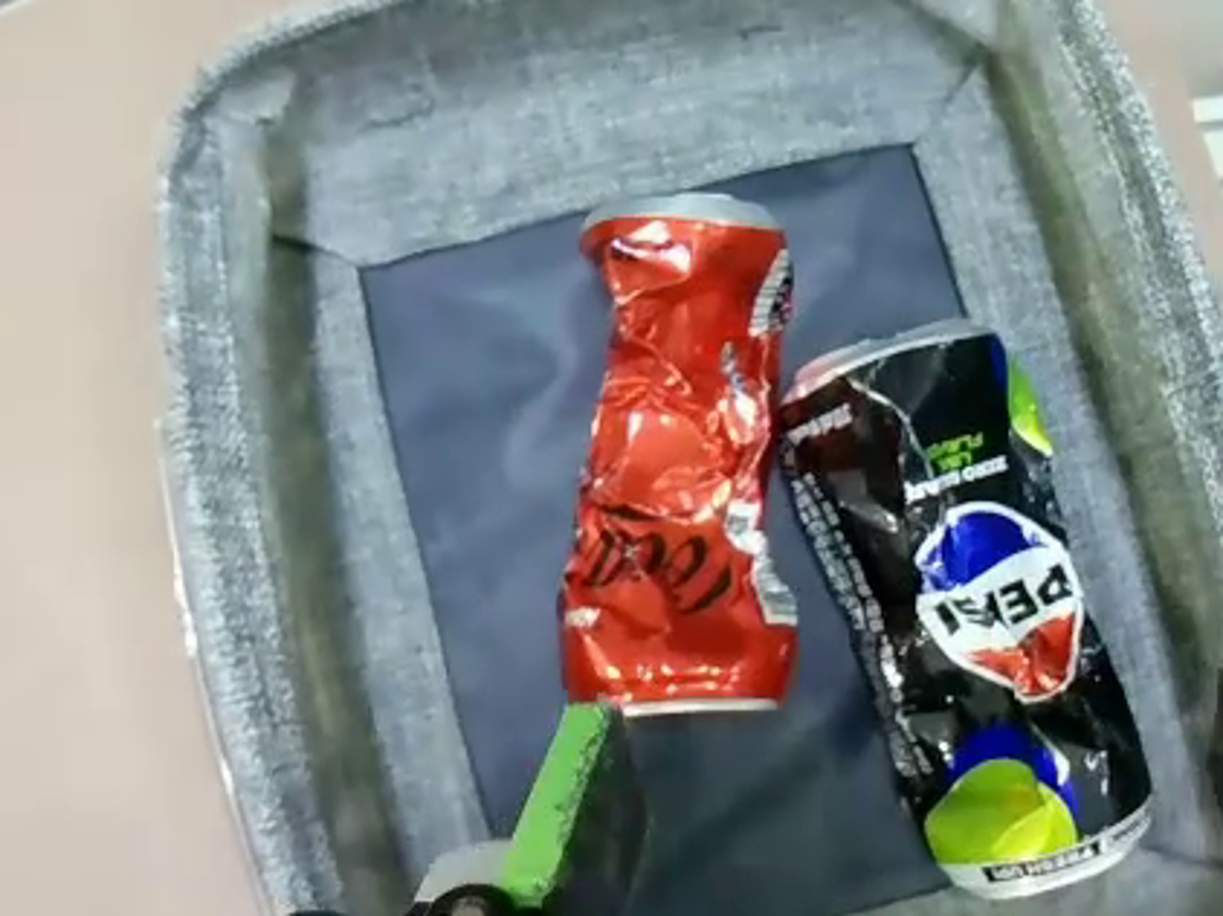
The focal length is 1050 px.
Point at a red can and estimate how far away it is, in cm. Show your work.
Position in the image: (685, 459)
Opposite edges: (679, 195), (679, 711)
Size in the image = 711 - 195 = 516 px
Real size: about 11.6 cm
Distance from the camera = focal length * real size / size in the image = 1050 * 11.6 / 516 = 23.6 cm
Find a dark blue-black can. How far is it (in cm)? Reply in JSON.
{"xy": [975, 607], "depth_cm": 22.6}
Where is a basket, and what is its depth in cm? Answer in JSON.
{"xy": [265, 326], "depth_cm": 23.7}
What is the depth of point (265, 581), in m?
0.21
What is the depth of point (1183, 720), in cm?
25.6
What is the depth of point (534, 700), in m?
0.26
